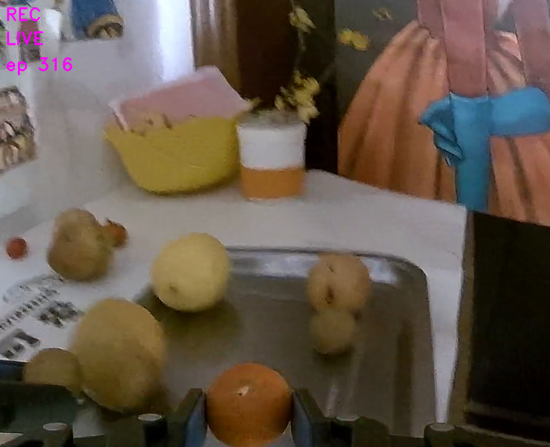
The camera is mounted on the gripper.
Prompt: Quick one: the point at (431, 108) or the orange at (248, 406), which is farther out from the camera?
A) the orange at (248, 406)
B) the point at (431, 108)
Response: B

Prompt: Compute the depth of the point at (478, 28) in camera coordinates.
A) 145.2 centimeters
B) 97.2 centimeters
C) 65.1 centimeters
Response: C

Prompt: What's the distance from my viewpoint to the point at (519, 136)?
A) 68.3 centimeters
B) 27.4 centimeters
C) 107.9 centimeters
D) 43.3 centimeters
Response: A

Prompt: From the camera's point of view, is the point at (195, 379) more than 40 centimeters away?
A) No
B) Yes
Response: A

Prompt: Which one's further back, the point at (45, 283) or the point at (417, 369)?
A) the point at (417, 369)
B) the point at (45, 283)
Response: B

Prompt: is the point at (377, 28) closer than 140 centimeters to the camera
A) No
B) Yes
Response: B

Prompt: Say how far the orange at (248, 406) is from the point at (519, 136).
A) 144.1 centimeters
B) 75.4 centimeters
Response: B

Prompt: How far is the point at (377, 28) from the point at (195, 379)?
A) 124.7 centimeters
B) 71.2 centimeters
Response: B

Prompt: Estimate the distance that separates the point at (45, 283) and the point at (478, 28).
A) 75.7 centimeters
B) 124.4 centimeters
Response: A

